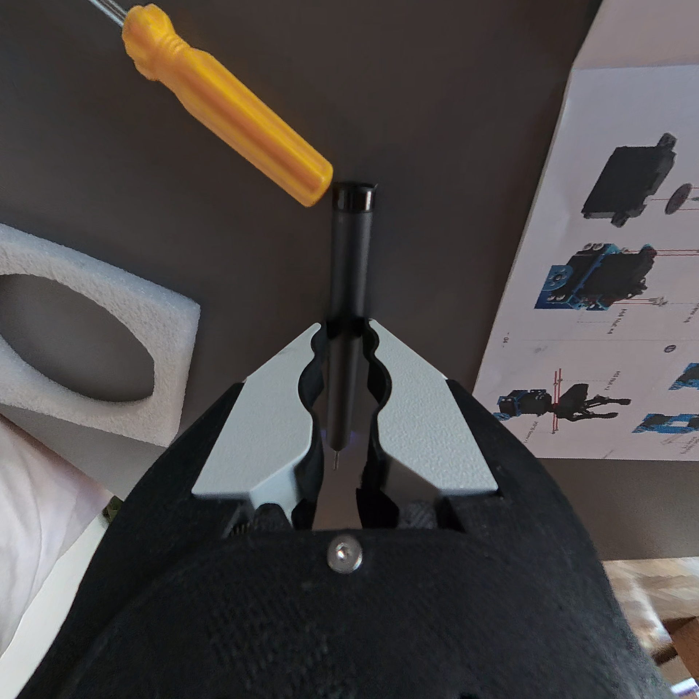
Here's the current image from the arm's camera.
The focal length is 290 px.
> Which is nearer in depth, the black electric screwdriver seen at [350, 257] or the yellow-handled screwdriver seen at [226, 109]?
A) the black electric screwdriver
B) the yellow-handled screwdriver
B
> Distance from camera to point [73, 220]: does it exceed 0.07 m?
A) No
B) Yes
B
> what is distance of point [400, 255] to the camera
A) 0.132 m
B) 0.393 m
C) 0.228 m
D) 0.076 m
A
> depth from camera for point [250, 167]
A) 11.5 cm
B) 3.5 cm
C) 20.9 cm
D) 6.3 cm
A
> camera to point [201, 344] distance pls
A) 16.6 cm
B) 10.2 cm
A
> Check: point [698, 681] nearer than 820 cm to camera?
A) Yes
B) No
A
